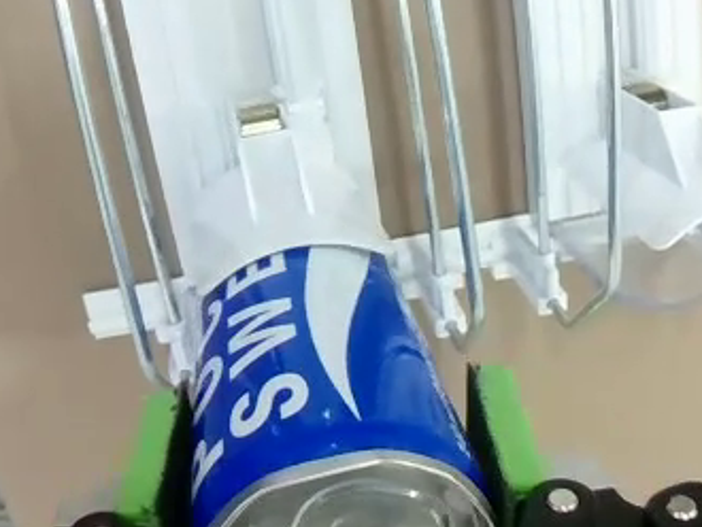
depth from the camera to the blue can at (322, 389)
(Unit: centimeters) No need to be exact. Approx. 12 cm
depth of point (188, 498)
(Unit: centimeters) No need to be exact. Approx. 12 cm
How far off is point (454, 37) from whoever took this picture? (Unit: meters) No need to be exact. Approx. 0.23 m
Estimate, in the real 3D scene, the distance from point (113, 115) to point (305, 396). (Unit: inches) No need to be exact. Approx. 6 in
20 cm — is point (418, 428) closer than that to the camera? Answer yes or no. Yes
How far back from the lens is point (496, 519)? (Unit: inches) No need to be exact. Approx. 5 in
